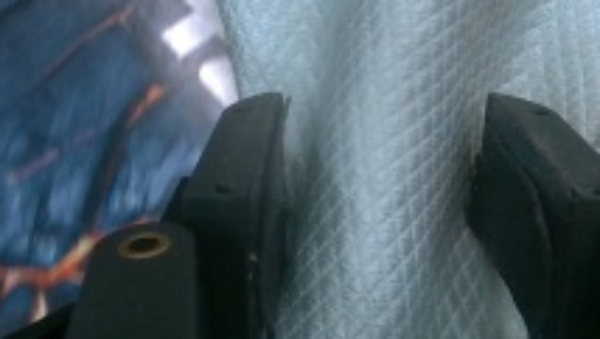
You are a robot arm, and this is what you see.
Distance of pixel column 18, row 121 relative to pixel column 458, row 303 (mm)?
87 mm.
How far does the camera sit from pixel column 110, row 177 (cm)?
11.5 cm.
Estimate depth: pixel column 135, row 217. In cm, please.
11.2 cm.
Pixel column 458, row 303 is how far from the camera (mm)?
84 mm.
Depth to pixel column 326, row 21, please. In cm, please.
9.0 cm.
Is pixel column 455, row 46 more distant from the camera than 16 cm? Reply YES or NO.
NO.
